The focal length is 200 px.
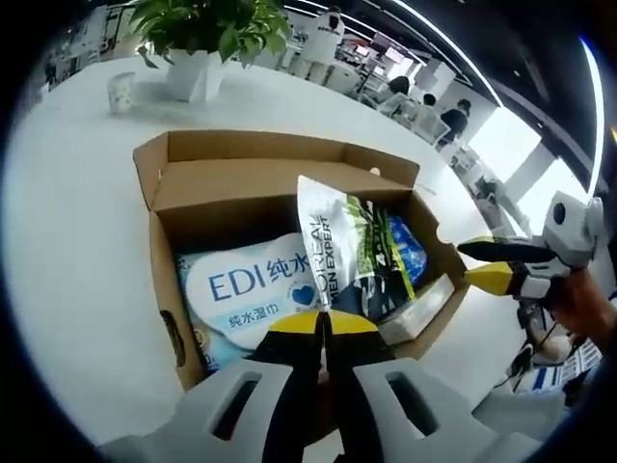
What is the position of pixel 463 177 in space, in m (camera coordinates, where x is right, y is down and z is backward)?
(3.465, -1.082, -3.878)

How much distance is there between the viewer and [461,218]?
54.6cm

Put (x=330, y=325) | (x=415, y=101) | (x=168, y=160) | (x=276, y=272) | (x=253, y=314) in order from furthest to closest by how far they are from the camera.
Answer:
1. (x=415, y=101)
2. (x=168, y=160)
3. (x=276, y=272)
4. (x=253, y=314)
5. (x=330, y=325)

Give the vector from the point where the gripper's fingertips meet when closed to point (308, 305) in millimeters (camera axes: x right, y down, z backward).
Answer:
(-4, 4, -6)

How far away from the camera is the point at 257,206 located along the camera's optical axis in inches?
5.61

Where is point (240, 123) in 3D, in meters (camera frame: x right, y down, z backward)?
(-0.148, -0.192, -0.343)

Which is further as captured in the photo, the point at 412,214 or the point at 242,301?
the point at 412,214

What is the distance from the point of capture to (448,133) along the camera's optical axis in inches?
96.33

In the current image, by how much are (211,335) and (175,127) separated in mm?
342

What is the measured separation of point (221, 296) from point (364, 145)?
0.51 meters

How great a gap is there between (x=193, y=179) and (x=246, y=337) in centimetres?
13.2

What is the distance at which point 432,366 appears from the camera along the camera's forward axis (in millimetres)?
198

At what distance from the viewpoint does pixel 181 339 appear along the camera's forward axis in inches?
2.95

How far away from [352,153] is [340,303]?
279 mm

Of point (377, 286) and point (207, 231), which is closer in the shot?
point (207, 231)

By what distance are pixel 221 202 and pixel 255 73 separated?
0.76 metres

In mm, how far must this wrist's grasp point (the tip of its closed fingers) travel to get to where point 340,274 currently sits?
29

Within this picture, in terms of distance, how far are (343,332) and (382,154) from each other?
28.2 cm

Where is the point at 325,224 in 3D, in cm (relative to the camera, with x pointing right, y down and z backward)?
(0.6, 0.0, -14.3)

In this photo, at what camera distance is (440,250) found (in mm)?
232

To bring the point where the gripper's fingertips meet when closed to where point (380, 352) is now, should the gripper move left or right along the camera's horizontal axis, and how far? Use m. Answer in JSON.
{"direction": "right", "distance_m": 0.028}

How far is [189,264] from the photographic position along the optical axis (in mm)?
123

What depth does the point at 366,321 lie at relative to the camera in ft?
0.30

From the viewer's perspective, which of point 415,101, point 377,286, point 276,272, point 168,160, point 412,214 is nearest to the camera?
point 276,272

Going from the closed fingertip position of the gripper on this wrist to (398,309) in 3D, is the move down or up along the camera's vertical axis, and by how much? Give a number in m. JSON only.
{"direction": "down", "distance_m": 0.032}

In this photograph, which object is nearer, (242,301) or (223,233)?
(242,301)

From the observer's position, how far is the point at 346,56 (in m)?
3.97
